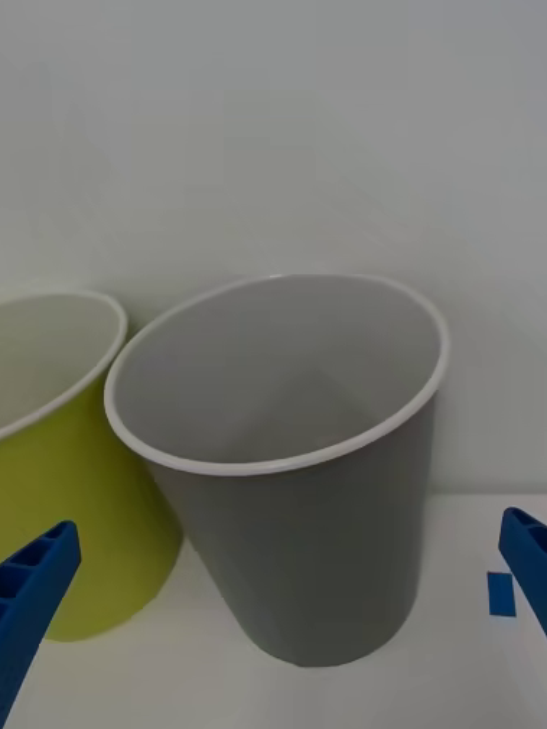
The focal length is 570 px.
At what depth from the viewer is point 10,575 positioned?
4.84 inches

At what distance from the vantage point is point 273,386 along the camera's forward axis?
45.7 cm

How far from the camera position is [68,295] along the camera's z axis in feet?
1.541

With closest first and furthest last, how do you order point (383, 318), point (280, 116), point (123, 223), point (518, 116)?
1. point (518, 116)
2. point (280, 116)
3. point (383, 318)
4. point (123, 223)

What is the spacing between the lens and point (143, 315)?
0.479m

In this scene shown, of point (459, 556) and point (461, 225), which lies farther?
point (459, 556)

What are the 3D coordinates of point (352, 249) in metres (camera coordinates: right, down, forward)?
(0.057, -0.083, 0.407)

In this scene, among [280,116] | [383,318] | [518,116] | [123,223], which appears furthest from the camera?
[123,223]

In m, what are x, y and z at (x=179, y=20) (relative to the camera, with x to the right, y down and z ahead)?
(-0.057, -0.211, 0.348)

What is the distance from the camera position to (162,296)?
463 millimetres

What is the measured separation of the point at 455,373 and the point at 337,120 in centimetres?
21.4

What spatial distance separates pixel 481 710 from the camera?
0.364 m

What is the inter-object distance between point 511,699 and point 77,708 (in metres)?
0.309

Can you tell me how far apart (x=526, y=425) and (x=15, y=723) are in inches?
18.02

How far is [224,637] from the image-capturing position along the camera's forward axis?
44.4 cm

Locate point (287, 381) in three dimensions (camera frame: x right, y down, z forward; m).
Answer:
(0.012, 0.014, 0.457)

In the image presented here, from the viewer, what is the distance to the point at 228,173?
39.3 cm

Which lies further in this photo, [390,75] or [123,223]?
[123,223]

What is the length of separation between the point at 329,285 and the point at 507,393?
173 mm

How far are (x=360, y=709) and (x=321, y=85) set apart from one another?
0.409 m

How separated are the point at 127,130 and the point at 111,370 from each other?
0.167 meters

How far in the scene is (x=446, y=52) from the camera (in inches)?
12.73

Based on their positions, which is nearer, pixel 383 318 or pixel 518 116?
pixel 518 116
